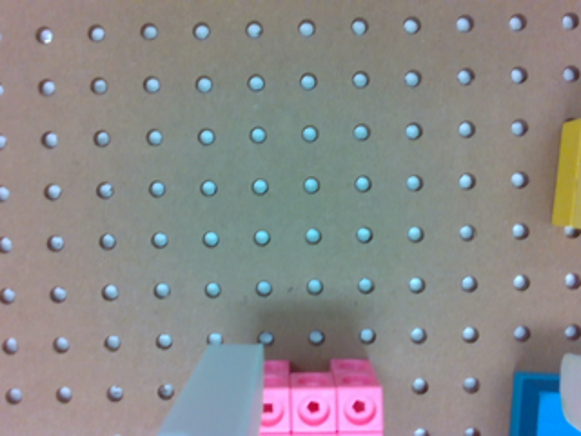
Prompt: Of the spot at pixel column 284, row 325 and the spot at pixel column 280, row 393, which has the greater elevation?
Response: The spot at pixel column 280, row 393.

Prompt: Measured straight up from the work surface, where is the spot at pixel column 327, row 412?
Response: Approximately 39 millimetres.

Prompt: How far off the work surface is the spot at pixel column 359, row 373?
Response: Approximately 21 millimetres.

